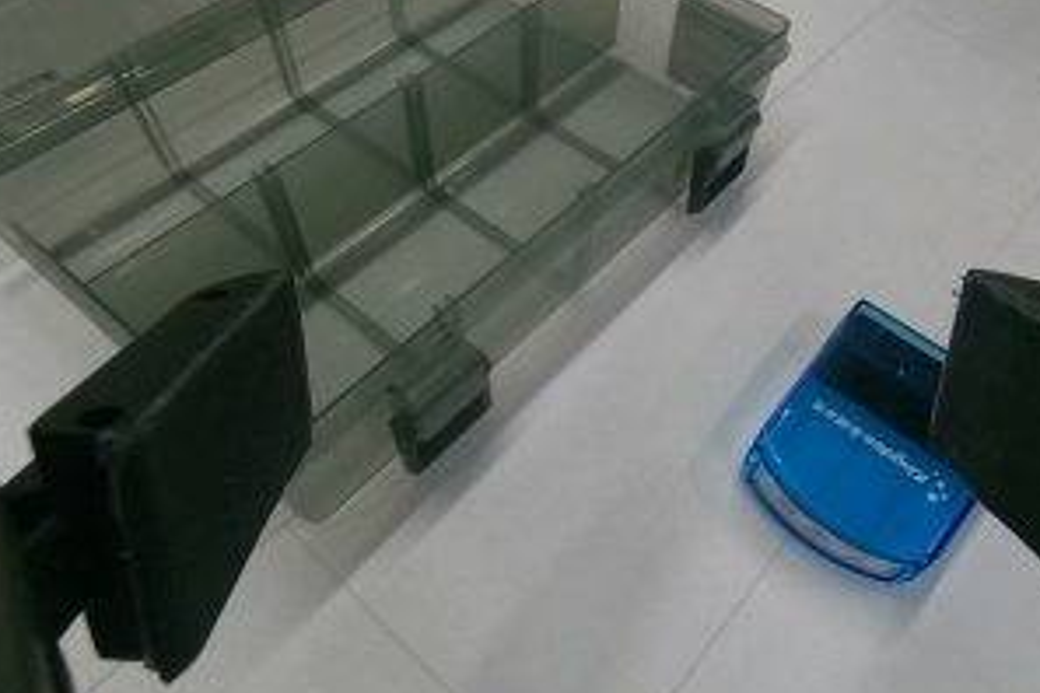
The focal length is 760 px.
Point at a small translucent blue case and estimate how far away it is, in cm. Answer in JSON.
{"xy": [845, 474], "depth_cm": 17.5}
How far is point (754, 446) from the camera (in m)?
0.183
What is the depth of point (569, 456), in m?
0.193
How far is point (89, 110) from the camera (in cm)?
20.9
